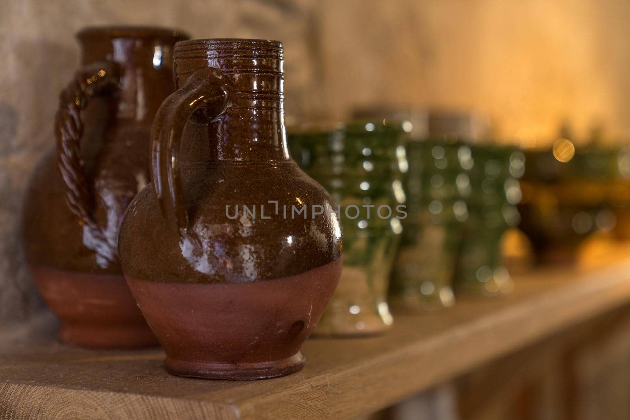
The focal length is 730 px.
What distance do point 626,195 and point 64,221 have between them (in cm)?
104

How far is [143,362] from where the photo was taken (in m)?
0.54

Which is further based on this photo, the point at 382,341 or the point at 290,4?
the point at 290,4

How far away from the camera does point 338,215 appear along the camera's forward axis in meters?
0.54

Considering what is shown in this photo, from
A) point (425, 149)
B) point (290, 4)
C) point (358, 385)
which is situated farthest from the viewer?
point (290, 4)

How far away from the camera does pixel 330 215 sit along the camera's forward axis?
1.65 feet

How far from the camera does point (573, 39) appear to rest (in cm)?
187

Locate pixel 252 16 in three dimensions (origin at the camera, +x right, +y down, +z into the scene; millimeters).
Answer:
(-77, -237, 897)

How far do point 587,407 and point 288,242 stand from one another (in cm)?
154

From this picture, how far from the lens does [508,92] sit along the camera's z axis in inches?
60.8

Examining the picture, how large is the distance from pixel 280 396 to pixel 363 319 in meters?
0.22

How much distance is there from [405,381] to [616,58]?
5.95 ft

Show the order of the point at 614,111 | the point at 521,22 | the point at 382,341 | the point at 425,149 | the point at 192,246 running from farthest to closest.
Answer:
the point at 614,111, the point at 521,22, the point at 425,149, the point at 382,341, the point at 192,246

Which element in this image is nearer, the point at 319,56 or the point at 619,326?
the point at 319,56

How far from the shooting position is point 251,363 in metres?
0.49

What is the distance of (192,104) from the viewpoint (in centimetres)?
46

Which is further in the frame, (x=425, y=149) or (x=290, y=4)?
(x=290, y=4)

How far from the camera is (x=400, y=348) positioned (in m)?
0.62

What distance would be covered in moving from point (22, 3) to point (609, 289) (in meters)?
0.90

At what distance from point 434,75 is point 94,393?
3.11ft

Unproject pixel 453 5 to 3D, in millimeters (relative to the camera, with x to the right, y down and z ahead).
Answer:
(251, -371, 1331)

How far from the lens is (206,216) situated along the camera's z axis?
17.7 inches

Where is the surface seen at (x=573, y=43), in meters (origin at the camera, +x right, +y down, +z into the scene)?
(0.66, -0.42, 1.87)
